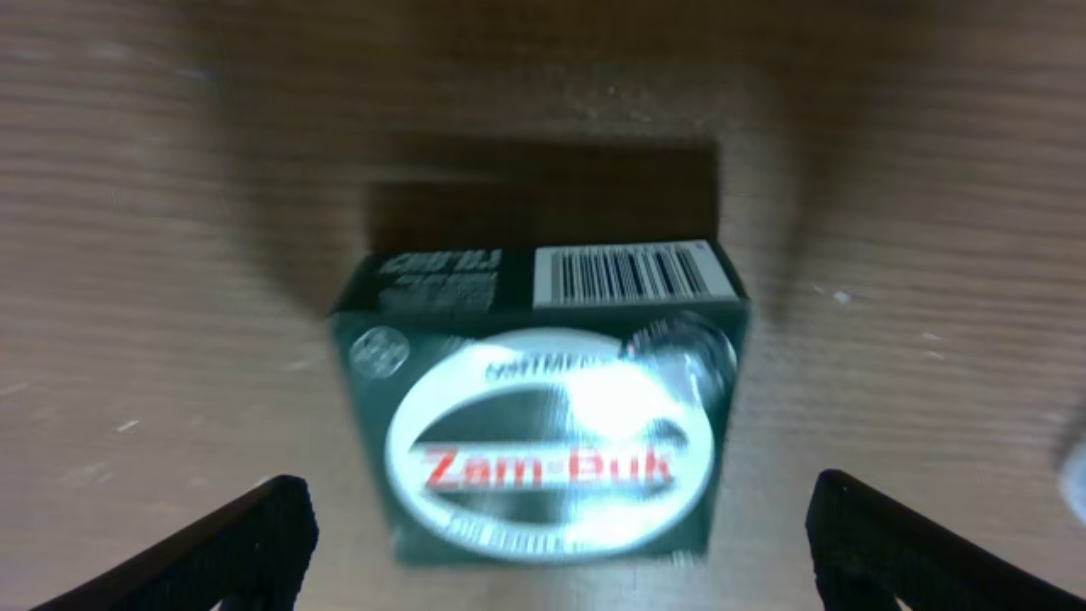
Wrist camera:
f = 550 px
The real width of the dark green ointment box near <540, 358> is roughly 5.8cm.
